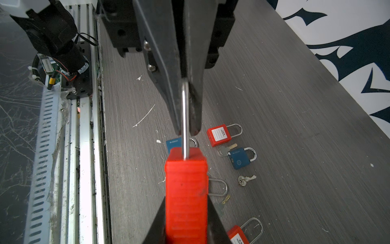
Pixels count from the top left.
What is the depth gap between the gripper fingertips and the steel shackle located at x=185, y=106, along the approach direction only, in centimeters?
1.2 centimeters
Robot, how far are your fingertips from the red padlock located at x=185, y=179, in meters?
0.038 meters
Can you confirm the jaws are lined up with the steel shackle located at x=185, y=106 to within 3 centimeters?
no
